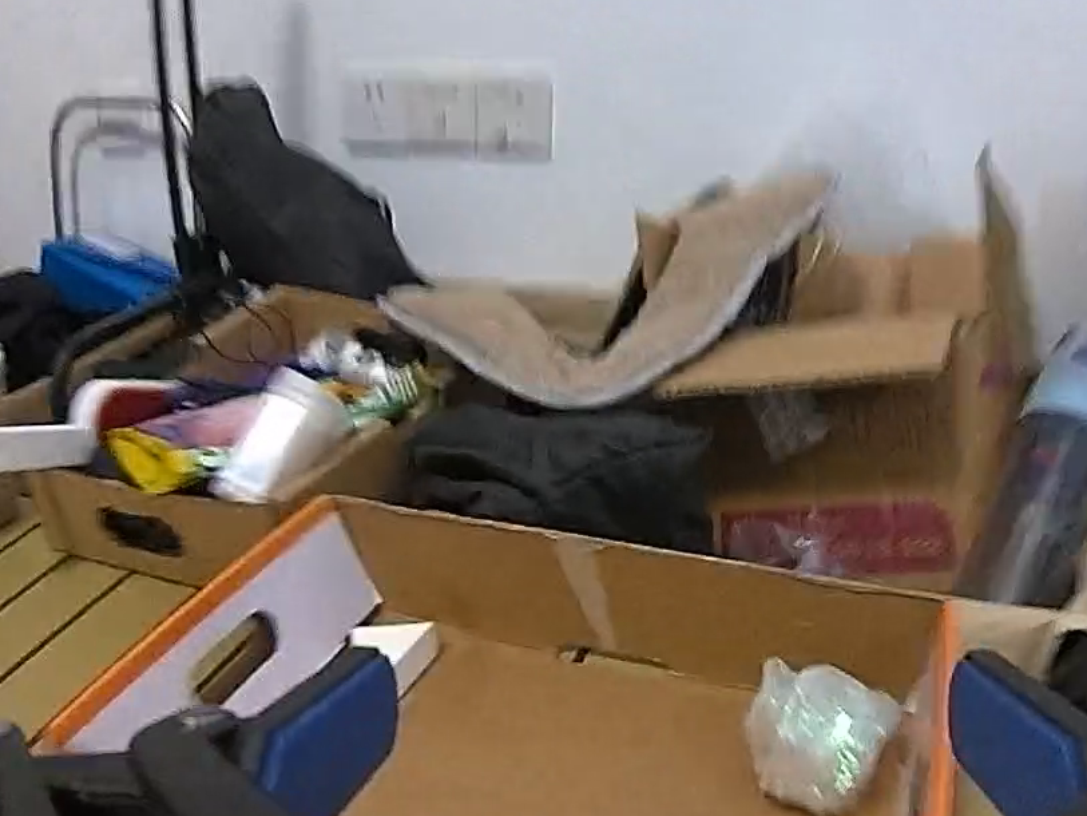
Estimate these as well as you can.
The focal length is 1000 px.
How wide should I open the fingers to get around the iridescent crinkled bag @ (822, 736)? about 0.059 m
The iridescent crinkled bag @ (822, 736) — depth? about 0.380 m
